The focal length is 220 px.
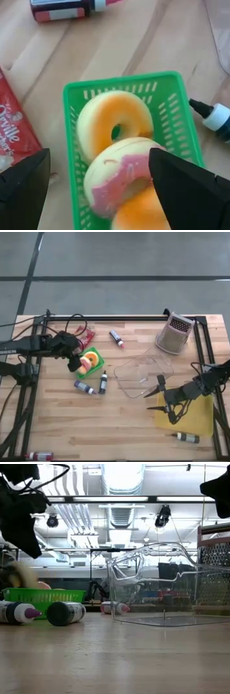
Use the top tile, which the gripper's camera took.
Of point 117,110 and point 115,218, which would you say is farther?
point 117,110

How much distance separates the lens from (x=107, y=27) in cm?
29.0

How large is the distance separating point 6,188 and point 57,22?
27.4 cm

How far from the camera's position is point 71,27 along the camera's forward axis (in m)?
0.286

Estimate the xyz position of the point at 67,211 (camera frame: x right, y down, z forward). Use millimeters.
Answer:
(-49, 100, 218)

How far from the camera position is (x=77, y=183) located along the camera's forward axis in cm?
17.6

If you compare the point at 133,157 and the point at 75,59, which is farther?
the point at 75,59

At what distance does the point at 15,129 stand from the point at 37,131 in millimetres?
26

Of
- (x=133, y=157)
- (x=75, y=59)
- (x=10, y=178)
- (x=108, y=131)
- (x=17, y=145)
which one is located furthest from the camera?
(x=75, y=59)

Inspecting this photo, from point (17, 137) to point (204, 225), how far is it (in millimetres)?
198

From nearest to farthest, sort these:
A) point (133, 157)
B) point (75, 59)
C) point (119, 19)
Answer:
point (133, 157)
point (75, 59)
point (119, 19)

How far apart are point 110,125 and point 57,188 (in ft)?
0.313

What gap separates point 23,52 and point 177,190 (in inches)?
10.11

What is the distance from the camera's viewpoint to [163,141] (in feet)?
0.777

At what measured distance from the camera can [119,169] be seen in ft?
0.539

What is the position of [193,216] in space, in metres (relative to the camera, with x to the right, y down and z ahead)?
(0.026, 0.034, 0.077)

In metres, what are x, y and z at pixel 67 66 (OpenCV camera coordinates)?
(-0.060, -0.061, 0.268)

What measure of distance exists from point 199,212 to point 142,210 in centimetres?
10.0

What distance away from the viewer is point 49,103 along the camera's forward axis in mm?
252

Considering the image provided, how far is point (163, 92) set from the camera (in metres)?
0.222

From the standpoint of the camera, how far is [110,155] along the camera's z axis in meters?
0.168

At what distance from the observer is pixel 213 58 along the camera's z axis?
11.28 inches

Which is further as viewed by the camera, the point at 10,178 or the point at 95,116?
the point at 95,116
